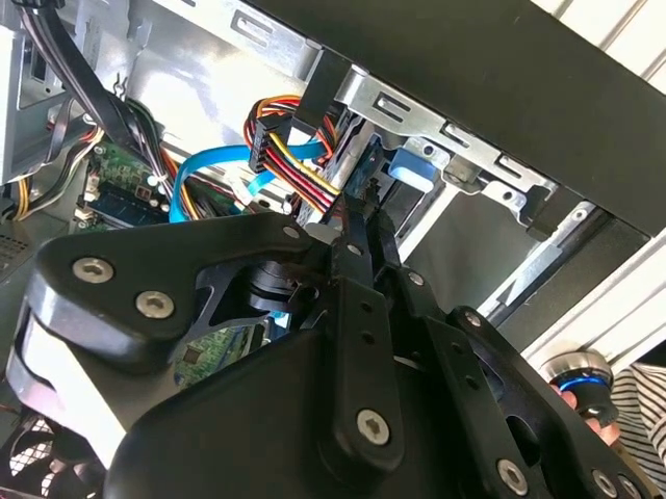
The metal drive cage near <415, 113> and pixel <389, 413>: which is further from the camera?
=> metal drive cage near <415, 113>
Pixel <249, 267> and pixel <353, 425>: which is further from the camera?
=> pixel <249, 267>
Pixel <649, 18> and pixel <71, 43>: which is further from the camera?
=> pixel <649, 18>
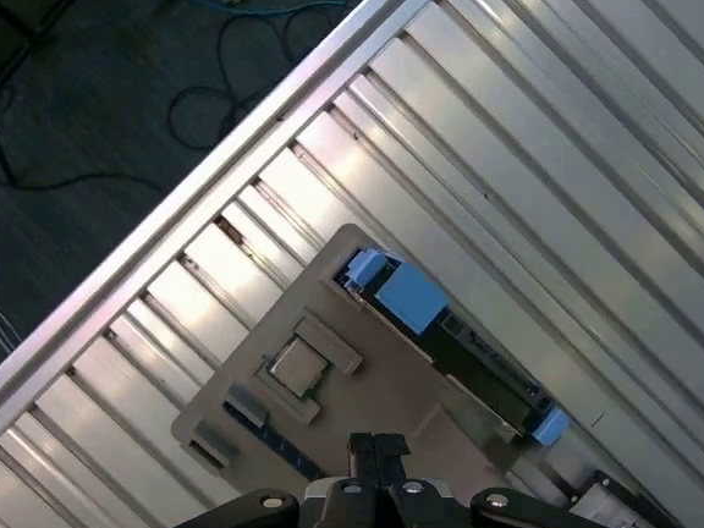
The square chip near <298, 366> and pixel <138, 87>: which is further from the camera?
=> pixel <138, 87>
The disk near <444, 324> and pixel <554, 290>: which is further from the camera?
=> pixel <554, 290>
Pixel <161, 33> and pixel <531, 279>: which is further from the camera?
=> pixel <161, 33>
